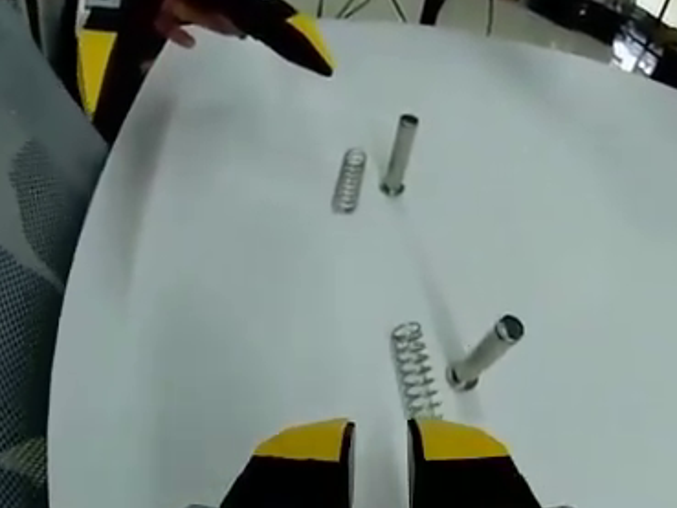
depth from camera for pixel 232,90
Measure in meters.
0.336 meters from the camera.
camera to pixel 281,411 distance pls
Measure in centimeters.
Around 16.7 centimeters.
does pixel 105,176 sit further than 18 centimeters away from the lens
yes
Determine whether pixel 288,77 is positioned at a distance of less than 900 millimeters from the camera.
yes
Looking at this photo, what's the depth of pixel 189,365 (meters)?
Approximately 0.176 meters.
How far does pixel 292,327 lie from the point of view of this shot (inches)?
Depth: 7.7 inches.
